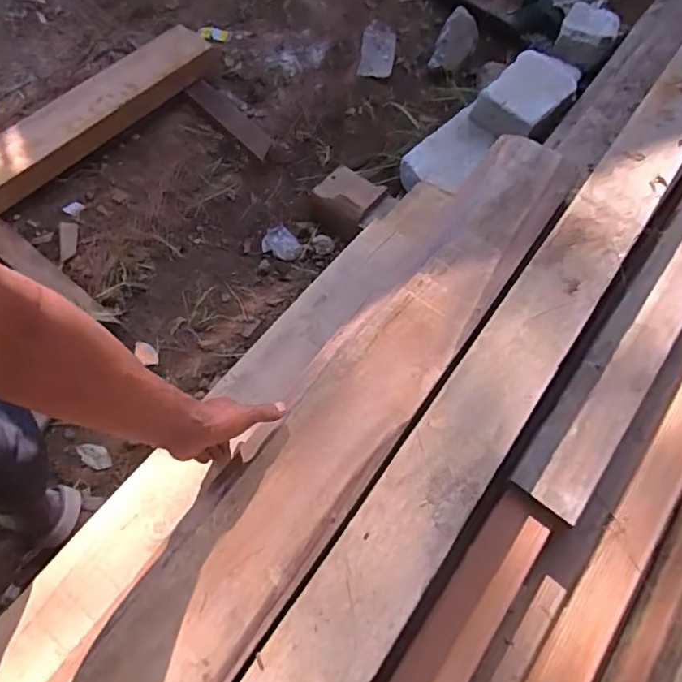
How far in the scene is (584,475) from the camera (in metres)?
0.734

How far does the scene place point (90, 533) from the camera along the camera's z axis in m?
0.688

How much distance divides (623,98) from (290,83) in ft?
2.777

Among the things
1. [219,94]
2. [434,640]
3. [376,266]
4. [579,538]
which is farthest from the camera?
[219,94]

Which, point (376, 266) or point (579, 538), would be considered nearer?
point (579, 538)

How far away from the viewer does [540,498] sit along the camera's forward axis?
2.362 ft

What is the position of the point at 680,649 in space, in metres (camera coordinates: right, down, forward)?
(0.344, 0.312, 0.616)

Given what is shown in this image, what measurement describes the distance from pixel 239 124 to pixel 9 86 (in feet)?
2.108

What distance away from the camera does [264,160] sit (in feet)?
4.571

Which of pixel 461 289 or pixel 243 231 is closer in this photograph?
pixel 461 289

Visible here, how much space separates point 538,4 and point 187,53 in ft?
3.173

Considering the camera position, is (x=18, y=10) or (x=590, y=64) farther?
(x=18, y=10)

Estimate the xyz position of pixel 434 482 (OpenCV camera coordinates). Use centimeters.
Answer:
(10.2, 15.4, 63.6)

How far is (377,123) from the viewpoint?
56.94 inches

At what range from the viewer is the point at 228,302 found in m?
1.226

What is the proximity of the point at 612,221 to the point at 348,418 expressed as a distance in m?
0.459

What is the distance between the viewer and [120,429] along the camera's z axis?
0.518m

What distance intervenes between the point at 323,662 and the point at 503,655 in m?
0.258

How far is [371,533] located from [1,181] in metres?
1.166

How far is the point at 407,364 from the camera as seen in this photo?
72.3 cm

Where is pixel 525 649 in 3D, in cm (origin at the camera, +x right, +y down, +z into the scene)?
(21.7, 36.4, 70.9)

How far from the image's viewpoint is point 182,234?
1.295 m

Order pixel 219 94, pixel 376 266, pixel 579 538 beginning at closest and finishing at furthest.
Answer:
1. pixel 579 538
2. pixel 376 266
3. pixel 219 94
